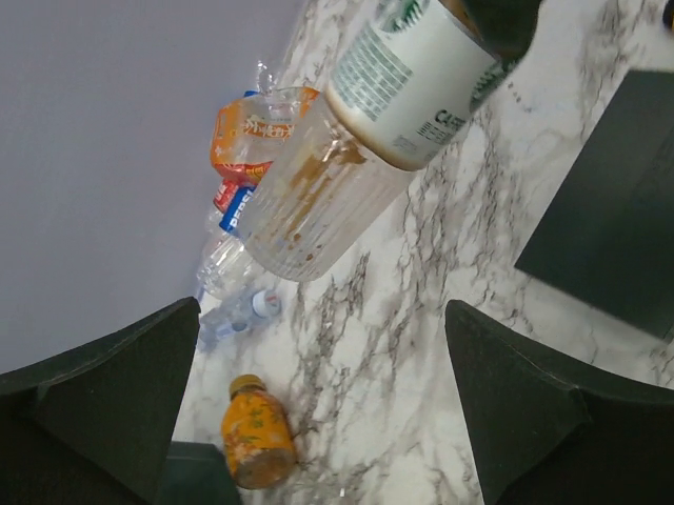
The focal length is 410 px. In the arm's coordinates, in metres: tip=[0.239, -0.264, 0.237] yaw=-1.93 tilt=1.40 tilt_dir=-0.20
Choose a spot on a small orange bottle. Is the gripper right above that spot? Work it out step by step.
Small orange bottle: at (260, 452)
Spot straight below the gripper: (542, 383)
Error right in the picture ≈ -0.254 m
Error up in the picture ≈ -0.041 m
Picture right, in the arm's axes = (cos(yaw), sin(yaw)) = (cos(-1.93), sin(-1.93)) = (-0.352, -0.936)
Picture up, in the arm's axes = (-sin(yaw), cos(yaw)) = (0.936, -0.352)
Move = error right * picture right + error up * picture up = -0.254 * (-0.352, -0.936) + (-0.041) * (0.936, -0.352) = (0.051, 0.252) m
Goal = tip + move = (0.239, -0.264) + (0.051, 0.252) = (0.290, -0.012) m
Length of the move = sqrt(0.051^2 + 0.252^2) = 0.257 m
Lined up (within 0.02 m)? 0.257 >= 0.02, so no
